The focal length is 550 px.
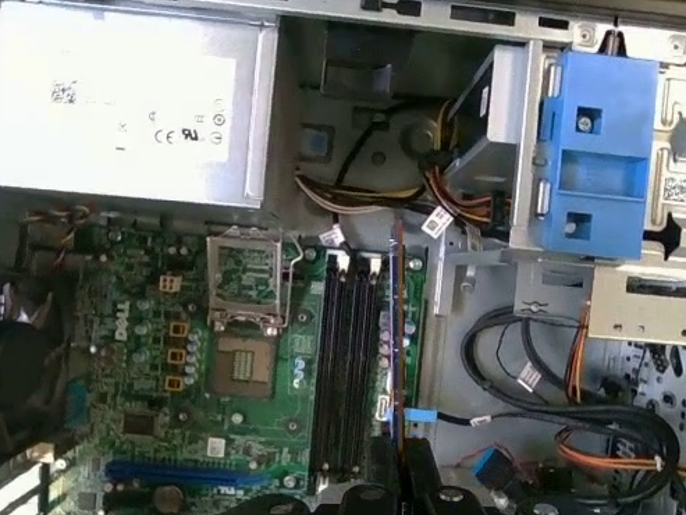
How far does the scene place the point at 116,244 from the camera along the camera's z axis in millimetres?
374

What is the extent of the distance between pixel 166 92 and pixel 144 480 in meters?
0.267

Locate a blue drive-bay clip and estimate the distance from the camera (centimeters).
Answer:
[597, 153], 22.4 centimeters

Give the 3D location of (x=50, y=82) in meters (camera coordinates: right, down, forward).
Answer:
(-0.121, -0.072, 0.234)

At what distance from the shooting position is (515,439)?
1.260ft

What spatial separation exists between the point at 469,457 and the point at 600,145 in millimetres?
249

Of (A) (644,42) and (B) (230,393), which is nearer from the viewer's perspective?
(A) (644,42)

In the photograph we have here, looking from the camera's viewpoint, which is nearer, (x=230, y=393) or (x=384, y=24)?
(x=384, y=24)

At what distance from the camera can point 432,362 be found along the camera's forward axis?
0.386 m

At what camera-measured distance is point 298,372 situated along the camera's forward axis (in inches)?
14.64

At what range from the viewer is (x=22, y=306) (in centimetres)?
27.7

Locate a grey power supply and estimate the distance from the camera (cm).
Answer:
(98,103), 23.4 cm

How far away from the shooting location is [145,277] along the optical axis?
373mm

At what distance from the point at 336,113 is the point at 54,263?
20.3 centimetres

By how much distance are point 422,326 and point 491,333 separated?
5.1cm

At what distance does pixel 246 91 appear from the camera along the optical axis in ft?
0.767

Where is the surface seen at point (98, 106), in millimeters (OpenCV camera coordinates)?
(-102, -62, 234)

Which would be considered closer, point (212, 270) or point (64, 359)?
point (64, 359)

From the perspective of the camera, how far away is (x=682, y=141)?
0.753ft
